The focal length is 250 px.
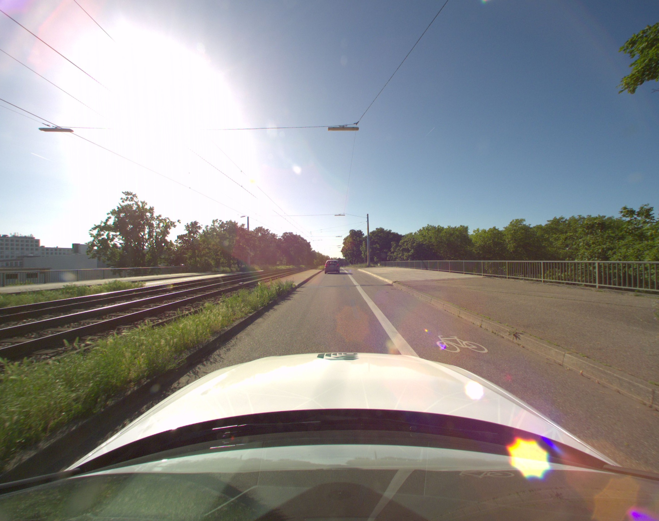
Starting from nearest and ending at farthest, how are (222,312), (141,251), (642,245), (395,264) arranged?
(222,312) < (642,245) < (395,264) < (141,251)

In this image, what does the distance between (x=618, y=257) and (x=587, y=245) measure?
1265 mm

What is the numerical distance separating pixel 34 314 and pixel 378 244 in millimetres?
59496

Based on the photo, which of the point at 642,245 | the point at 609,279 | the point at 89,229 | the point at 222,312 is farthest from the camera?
the point at 89,229

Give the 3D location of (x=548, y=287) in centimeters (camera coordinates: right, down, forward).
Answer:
(823, 109, 946)

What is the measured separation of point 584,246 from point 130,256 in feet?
219

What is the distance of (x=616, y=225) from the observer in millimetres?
9806

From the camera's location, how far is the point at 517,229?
191 feet

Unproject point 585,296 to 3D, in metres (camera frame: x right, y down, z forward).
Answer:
(7.43, 1.10, 7.29)

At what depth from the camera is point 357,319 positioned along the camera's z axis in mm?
6252

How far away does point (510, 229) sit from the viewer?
59.6 m

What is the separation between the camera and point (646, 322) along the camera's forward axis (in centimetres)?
466

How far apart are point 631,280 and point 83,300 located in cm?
1858

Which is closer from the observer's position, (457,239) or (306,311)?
(306,311)

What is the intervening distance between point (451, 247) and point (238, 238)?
1876 inches

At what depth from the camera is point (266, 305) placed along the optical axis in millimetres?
7796

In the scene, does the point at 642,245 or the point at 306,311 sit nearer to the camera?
the point at 306,311

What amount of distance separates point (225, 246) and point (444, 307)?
38098 millimetres

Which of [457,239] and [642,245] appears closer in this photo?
[642,245]

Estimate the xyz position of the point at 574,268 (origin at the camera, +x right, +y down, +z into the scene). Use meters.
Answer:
(9.50, 0.37, 9.75)

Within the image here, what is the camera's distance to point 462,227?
60.1 metres

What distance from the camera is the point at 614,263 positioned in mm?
9078

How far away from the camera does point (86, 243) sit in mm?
50346
